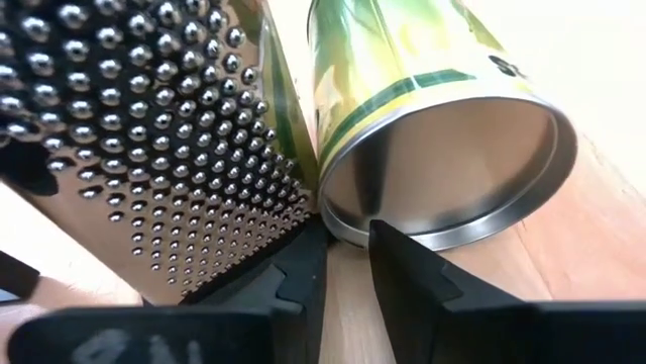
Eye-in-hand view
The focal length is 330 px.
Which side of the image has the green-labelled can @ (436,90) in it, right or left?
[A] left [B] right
[B] right
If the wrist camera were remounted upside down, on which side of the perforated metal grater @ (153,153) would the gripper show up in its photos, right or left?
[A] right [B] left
[B] left
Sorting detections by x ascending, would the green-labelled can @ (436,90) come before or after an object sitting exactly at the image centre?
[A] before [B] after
[B] after
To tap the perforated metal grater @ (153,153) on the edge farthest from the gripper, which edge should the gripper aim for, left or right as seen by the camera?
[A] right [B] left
[B] left
